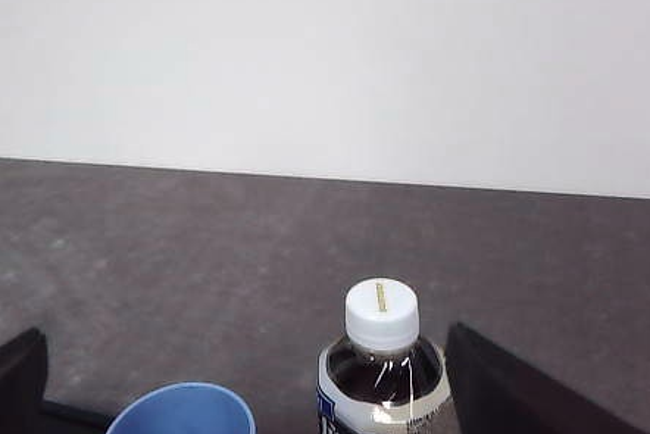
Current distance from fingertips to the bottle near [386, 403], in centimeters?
My estimate: 17.5 cm.
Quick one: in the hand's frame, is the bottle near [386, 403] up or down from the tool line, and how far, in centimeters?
It's 11.1 cm down in the gripper's frame.
